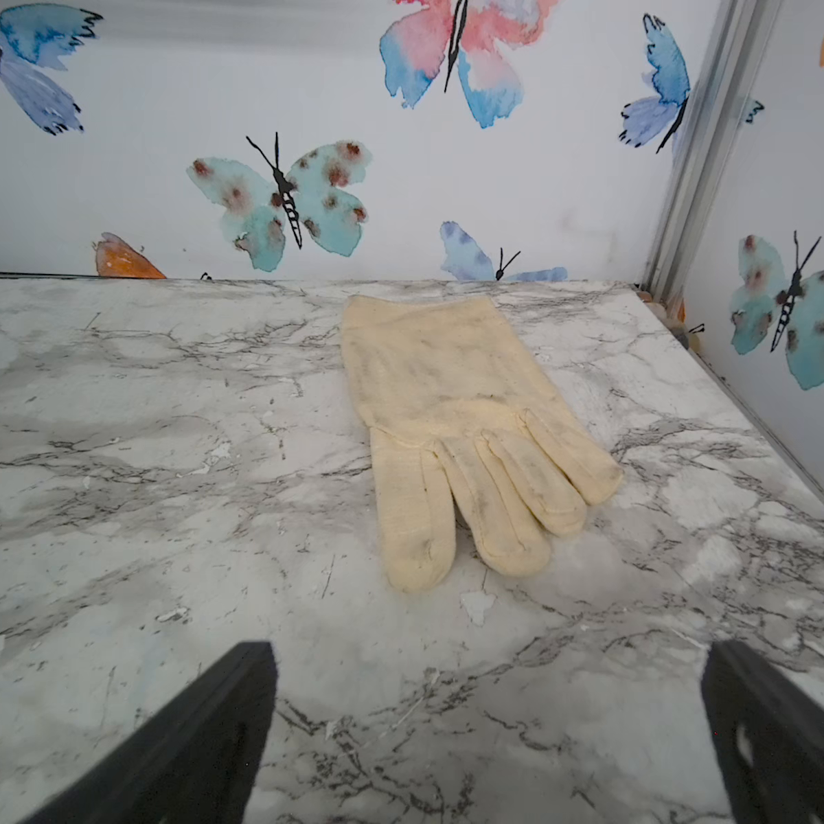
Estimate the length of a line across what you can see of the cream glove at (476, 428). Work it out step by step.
True size ≈ 12.1 cm
Edges: (371, 450), (570, 410)
Apparent size = √((570 − 371)² + (450 − 410)²) = 203 px
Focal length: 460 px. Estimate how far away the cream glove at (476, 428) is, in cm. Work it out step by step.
Depth = focal length × true size / apparent size = 460 × 12.1 / 203 = 27.4 cm
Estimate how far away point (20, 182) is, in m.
0.375
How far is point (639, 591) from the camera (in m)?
0.215
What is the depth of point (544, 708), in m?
0.175
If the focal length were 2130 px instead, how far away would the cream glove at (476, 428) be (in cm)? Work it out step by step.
Depth = focal length × true size / apparent size = 2130 × 12.1 / 203 = 127.0 cm
